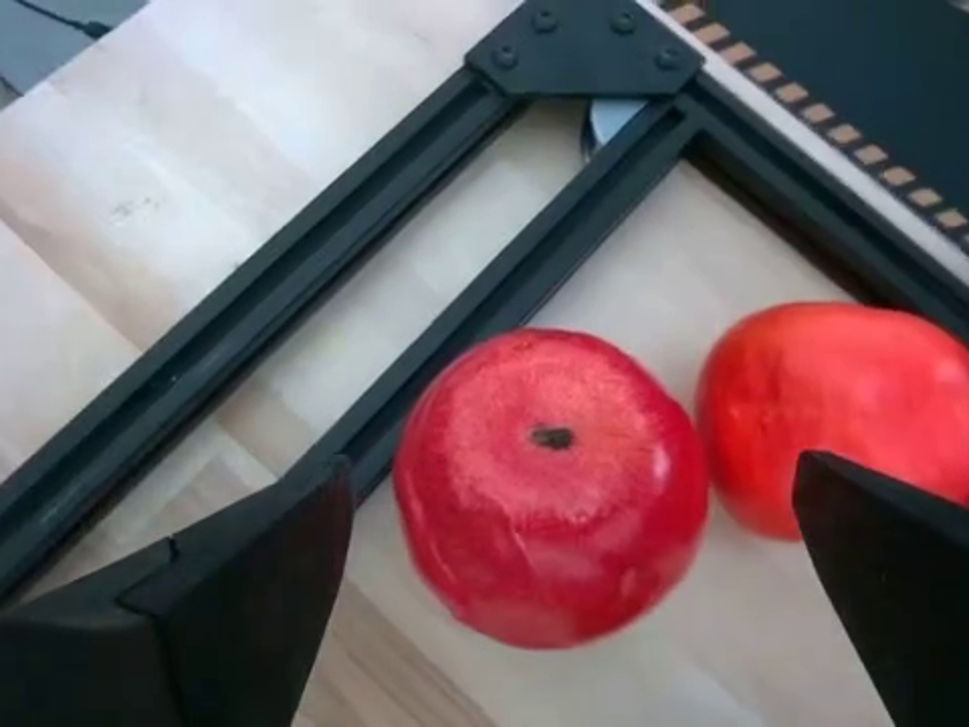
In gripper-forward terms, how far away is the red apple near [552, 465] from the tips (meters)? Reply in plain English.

The remaining forward travel before the fingers are even with the red apple near [552, 465] is 0.029 metres.

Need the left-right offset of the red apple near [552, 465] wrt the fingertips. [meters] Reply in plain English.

The arm's lateral step to align the jaws with the red apple near [552, 465] is 0.002 metres to the left.

